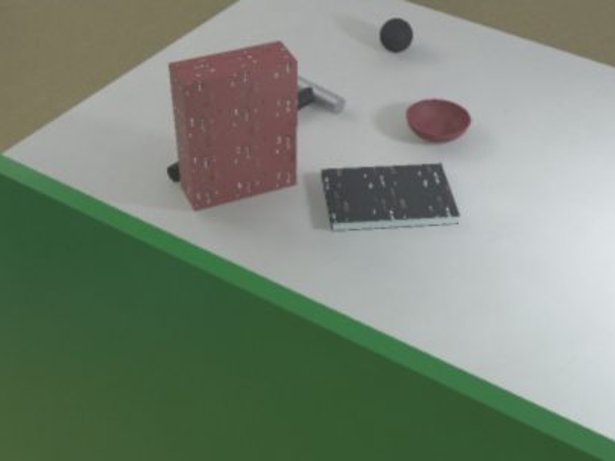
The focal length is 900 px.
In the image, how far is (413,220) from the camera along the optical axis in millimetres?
1202

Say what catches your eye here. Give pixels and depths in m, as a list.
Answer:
- ball (397, 35): 1.513 m
- box (236, 123): 1.161 m
- book (389, 197): 1.230 m
- bowl (438, 120): 1.391 m

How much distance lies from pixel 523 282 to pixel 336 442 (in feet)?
1.540

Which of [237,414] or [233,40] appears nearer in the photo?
[237,414]

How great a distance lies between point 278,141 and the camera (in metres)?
1.209

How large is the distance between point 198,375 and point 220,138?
43.2cm

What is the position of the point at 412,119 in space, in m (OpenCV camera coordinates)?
(0.160, -0.170, 1.373)

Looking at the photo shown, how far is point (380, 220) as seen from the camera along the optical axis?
3.917 ft

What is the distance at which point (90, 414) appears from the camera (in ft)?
3.258

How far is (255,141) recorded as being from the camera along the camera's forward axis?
1.193 metres

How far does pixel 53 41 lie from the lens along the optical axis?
9.166ft

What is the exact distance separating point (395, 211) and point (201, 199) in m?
0.261

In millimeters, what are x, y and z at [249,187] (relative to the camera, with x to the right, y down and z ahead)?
(-78, -59, 1237)

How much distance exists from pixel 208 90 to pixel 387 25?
0.512 metres

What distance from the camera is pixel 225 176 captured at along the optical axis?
47.53 inches

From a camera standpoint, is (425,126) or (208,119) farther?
(425,126)

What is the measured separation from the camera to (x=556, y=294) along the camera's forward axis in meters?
1.113
